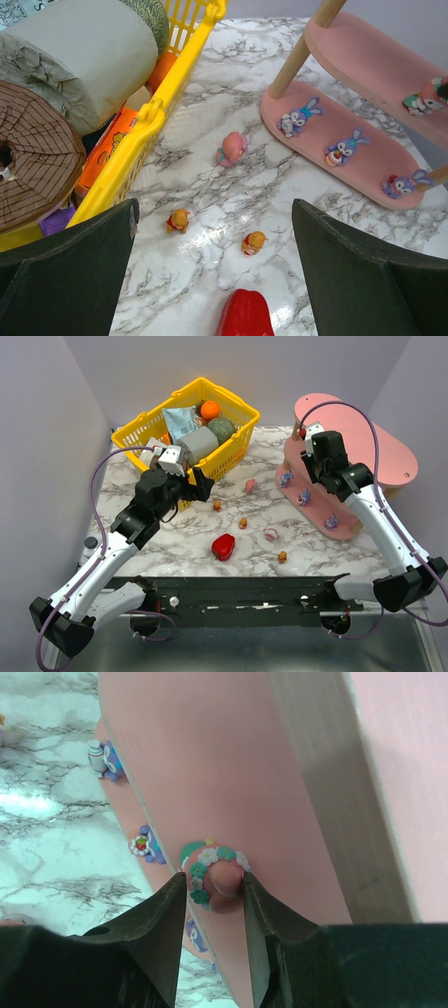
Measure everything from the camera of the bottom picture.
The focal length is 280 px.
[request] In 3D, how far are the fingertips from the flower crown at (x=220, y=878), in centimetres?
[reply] 0.4 cm.
